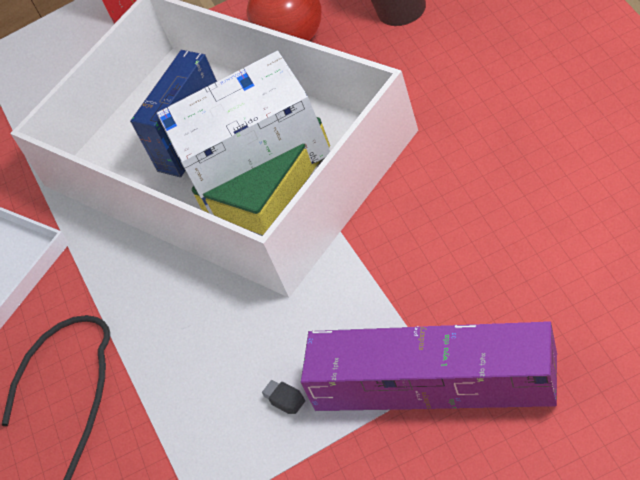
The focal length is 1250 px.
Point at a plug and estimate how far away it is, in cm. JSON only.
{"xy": [284, 397], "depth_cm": 96.4}
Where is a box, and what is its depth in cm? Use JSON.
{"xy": [242, 123], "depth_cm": 105.3}
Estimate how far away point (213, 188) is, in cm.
107.8
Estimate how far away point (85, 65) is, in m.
1.18
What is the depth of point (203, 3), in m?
2.52
